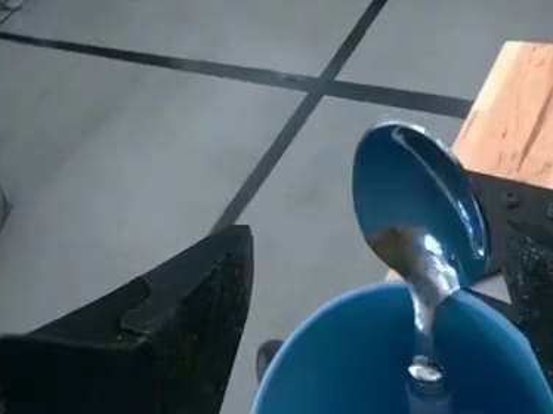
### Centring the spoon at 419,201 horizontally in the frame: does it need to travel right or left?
Left

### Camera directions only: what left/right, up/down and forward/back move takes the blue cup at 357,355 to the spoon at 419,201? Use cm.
Right by 1.4 cm / up by 4.9 cm / back by 2.4 cm

